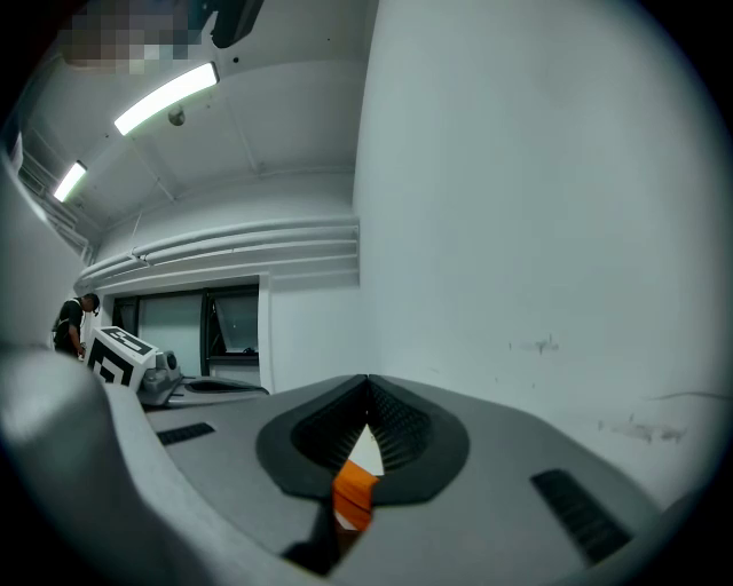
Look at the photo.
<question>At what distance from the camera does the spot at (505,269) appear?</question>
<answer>17.7 centimeters</answer>
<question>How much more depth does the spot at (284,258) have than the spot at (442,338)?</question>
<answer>113.2 centimeters</answer>
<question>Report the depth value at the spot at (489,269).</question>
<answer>20.3 centimeters</answer>
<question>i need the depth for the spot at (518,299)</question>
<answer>16.2 centimeters</answer>
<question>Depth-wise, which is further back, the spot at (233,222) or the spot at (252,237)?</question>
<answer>the spot at (233,222)</answer>
